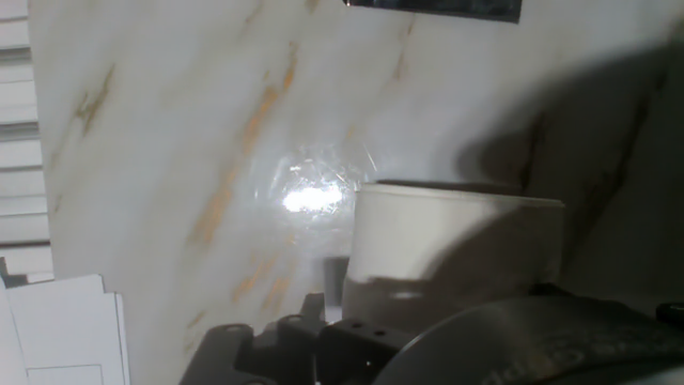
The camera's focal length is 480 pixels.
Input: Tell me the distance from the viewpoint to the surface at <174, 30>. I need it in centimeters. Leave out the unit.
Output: 28
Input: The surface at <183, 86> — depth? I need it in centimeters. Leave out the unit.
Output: 28
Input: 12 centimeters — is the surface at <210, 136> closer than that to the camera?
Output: no
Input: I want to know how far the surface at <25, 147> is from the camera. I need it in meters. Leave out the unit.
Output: 0.29
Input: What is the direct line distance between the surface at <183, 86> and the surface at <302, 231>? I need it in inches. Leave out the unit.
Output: 4
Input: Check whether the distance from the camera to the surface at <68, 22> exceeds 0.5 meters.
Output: no
